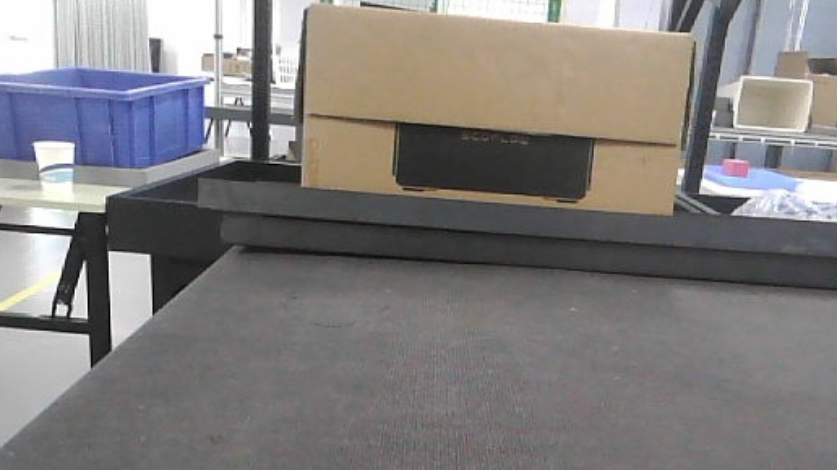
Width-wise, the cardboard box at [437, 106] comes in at 0.21 metres.
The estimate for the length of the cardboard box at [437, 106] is 0.46 metres.
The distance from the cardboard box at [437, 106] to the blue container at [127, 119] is 0.79 metres.
